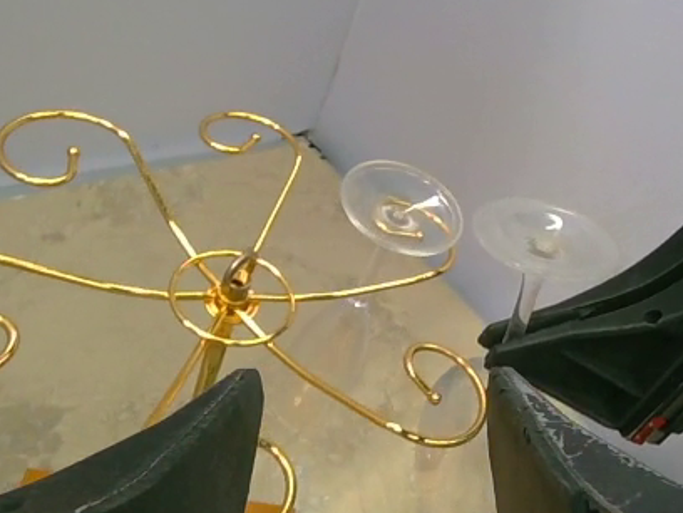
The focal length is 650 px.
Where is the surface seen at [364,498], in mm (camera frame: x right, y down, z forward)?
(22, 228, 608)

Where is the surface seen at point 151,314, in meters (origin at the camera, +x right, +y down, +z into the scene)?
(-0.191, 0.059, 0.684)

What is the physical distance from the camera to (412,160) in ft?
3.010

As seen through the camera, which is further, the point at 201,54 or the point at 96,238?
the point at 201,54

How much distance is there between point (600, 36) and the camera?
2.243 ft

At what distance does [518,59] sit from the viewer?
30.01 inches

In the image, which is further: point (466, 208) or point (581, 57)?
point (466, 208)

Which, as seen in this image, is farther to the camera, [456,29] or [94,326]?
[456,29]

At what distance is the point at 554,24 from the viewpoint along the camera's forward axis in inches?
28.29

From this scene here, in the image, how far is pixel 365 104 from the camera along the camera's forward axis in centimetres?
95.6

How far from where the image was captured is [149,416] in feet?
1.975

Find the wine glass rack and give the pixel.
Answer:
(230, 297)

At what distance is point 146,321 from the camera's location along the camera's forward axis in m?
0.677

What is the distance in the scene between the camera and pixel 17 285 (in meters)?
0.659

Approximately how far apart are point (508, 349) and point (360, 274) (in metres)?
0.527

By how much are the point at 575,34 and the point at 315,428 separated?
50.7 cm

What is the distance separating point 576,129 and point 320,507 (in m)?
0.493

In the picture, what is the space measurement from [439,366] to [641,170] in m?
0.319
